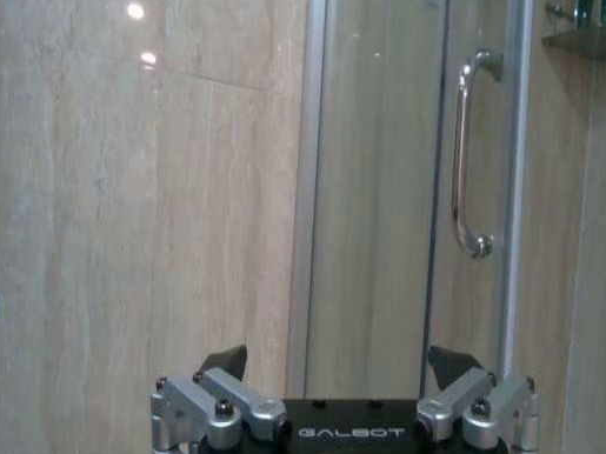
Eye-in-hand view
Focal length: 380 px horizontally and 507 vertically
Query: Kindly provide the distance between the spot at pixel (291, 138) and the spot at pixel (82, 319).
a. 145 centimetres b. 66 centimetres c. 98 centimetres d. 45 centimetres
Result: d. 45 centimetres
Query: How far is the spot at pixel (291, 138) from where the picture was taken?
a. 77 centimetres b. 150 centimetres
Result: a. 77 centimetres
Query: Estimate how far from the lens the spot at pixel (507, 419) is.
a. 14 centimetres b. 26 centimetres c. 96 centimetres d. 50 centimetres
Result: a. 14 centimetres
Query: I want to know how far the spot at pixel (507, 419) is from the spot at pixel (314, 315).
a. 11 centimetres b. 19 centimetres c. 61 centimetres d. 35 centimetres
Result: c. 61 centimetres
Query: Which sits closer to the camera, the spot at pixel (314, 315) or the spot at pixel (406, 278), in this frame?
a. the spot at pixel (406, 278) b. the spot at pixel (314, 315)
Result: a. the spot at pixel (406, 278)
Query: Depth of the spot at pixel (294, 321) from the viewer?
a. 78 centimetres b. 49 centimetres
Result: a. 78 centimetres
